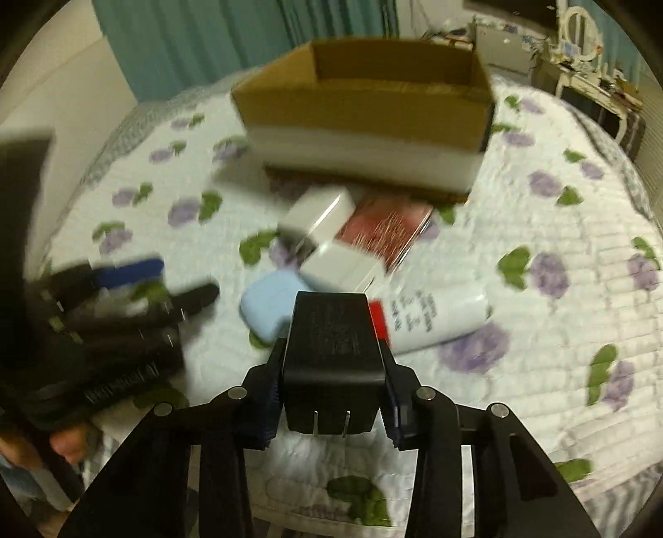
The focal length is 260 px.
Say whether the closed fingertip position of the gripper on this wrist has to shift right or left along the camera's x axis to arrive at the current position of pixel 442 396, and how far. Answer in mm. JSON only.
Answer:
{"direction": "right", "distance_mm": 37}

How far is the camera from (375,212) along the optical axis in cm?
21.7

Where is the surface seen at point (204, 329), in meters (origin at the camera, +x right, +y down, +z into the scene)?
(-0.094, 0.038, 0.170)

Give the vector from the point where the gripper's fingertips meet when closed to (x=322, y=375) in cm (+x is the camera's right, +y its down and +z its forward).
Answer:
(-0.4, -0.2, -4.2)

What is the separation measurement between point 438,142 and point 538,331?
0.495 feet

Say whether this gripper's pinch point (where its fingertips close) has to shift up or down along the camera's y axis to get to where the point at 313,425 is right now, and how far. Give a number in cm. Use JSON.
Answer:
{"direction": "down", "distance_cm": 2.9}

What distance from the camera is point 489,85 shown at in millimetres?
123

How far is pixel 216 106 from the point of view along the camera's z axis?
0.375m

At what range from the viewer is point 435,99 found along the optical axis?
0.406ft

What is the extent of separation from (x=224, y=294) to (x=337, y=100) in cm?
17.1

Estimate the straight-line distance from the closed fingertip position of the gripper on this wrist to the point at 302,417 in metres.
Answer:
0.042

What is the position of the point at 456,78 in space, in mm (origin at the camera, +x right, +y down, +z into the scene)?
(156, -250, 217)

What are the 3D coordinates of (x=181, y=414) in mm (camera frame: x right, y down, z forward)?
(-50, 45, 65)

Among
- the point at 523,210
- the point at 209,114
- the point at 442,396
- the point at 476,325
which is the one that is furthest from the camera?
the point at 209,114

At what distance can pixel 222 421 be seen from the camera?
6.3 centimetres

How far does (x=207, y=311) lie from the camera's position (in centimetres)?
18.1

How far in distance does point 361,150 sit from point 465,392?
0.188 metres

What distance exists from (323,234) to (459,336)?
12.8 centimetres

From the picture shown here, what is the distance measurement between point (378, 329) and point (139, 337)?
0.387ft

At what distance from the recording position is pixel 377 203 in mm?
221

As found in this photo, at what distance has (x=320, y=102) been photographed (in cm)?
15.5

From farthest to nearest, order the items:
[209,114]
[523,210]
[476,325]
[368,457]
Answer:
[209,114] → [523,210] → [476,325] → [368,457]

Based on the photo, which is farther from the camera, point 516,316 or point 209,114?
point 209,114

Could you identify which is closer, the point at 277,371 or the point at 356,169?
the point at 277,371

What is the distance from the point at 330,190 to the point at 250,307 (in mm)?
119

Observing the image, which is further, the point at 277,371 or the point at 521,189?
the point at 521,189

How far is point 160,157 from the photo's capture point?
0.303 meters
